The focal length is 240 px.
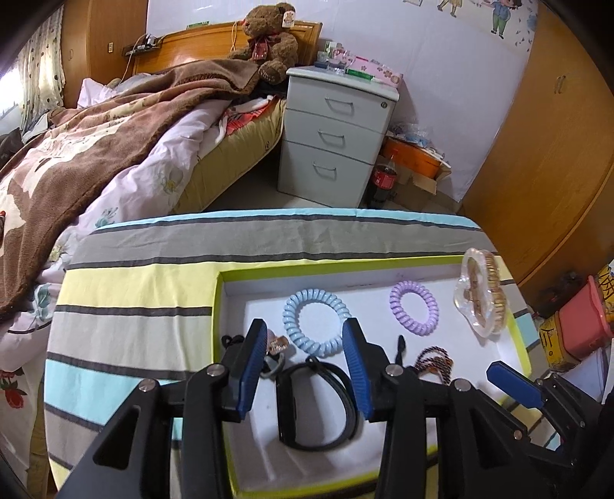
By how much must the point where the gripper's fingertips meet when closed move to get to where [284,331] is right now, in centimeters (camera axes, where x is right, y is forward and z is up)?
(-1.4, 4.2, -1.6)

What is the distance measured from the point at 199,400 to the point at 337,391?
0.11 meters

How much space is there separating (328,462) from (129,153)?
2.199ft

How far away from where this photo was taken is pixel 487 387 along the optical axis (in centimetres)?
15.6

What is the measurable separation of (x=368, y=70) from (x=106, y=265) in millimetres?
1146

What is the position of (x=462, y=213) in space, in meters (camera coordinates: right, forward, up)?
(0.949, 1.150, 0.301)

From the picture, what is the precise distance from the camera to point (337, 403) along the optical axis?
14.4cm

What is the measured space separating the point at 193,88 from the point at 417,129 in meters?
1.04

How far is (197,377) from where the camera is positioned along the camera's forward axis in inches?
2.81

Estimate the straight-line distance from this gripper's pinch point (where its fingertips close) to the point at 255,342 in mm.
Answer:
38

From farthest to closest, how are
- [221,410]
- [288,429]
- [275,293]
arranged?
[275,293] > [288,429] > [221,410]

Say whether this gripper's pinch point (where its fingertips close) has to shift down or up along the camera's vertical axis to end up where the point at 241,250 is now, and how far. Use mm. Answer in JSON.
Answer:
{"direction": "up", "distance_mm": 47}

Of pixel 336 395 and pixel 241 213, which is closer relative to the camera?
pixel 336 395

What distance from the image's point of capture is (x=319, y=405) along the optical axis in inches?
5.56

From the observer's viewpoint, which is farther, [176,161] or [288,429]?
[176,161]

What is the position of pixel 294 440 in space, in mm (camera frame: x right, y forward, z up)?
(-6, 114, -107)

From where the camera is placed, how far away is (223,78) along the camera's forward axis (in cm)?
64.6

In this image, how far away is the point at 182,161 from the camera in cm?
42.8

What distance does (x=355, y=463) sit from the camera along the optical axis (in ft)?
0.38

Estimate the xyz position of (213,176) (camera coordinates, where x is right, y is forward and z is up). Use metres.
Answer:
(-0.256, 0.610, 0.250)

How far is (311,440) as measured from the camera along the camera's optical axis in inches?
4.90

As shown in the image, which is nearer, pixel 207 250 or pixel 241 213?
pixel 207 250

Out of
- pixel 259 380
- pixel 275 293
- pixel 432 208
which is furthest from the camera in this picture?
pixel 432 208

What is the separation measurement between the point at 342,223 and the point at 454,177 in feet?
4.28

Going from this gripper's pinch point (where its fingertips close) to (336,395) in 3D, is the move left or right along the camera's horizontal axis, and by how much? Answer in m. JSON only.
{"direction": "right", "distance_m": 0.024}

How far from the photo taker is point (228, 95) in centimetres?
61.2

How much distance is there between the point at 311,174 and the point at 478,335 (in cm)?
90.5
